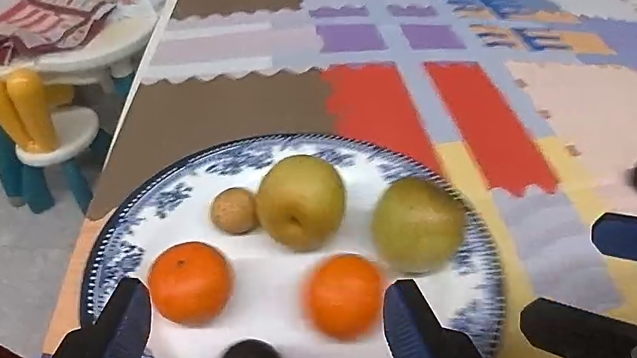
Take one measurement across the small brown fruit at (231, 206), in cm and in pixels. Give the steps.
Physical size ≈ 2.6 cm
Edges: (229, 189), (236, 235)
Size in pixels = sqrt((236 - 229)^2 + (235 - 189)^2) = 47 px
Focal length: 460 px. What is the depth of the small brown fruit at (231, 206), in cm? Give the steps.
Distance = focal length * physical size / size in pixels = 460 * 2.6 / 47 = 25.4 cm
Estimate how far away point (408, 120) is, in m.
0.337
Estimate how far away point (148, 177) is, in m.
0.306
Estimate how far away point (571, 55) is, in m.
0.413
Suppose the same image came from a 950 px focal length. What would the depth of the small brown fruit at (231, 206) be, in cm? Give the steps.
Distance = focal length * physical size / size in pixels = 950 * 2.6 / 47 = 52.6 cm
